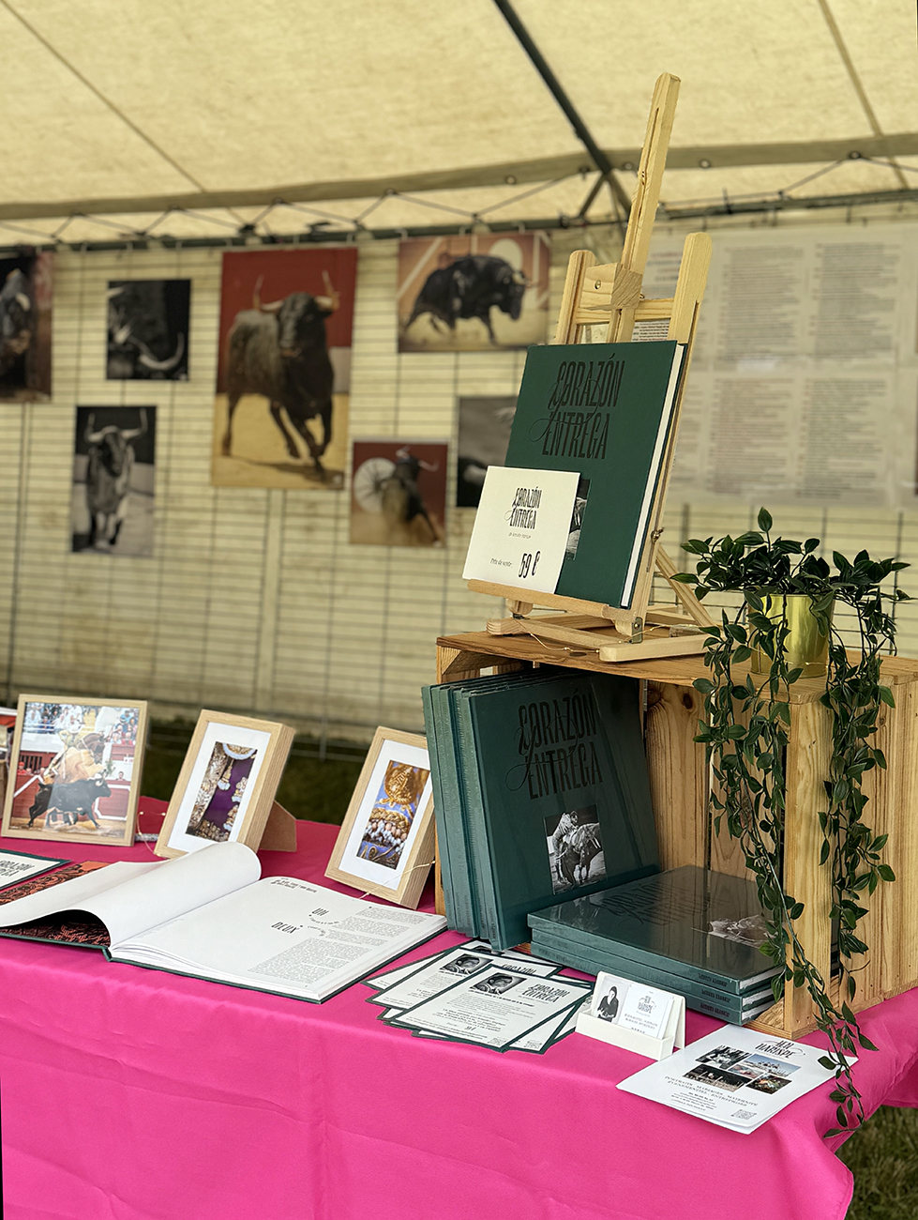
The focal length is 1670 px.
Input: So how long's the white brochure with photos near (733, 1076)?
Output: 0.21 meters.
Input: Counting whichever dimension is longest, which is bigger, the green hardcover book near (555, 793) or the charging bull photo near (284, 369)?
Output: The charging bull photo.
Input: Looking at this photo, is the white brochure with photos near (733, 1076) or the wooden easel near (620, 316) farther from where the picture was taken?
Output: The wooden easel.
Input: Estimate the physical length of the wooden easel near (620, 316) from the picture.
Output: 0.62 meters.
